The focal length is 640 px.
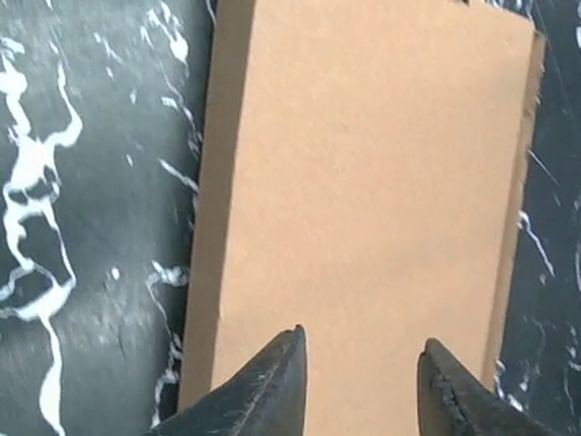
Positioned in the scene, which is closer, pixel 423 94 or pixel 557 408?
pixel 423 94

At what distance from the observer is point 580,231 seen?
354mm

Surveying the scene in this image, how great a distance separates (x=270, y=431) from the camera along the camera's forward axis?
9.1 cm

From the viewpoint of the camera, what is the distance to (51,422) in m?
0.226

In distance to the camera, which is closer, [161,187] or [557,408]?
[161,187]

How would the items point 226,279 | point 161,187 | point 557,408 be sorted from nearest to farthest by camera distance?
point 226,279 → point 161,187 → point 557,408

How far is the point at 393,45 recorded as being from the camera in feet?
0.780

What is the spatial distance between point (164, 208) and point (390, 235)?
3.31 inches

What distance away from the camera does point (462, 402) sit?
0.315ft

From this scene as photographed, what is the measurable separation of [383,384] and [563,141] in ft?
0.585

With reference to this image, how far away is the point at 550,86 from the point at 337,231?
17.0 cm

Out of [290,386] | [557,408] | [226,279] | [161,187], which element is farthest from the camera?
[557,408]

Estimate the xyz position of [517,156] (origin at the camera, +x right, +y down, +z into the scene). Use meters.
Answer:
(0.101, -0.027, 0.278)

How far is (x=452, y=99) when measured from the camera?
25.4 centimetres

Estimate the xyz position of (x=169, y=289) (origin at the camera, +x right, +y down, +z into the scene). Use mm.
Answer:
(-44, 27, 242)

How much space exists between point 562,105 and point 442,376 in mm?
270

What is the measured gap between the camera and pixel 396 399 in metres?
0.255

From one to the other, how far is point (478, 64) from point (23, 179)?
17.4 cm

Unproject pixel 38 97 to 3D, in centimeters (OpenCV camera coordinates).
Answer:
(-7.9, -3.8, 21.6)

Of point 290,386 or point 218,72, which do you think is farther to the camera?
point 218,72

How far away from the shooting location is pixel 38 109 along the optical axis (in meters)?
0.216

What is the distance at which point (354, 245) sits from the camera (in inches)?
9.35

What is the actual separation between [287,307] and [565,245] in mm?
198
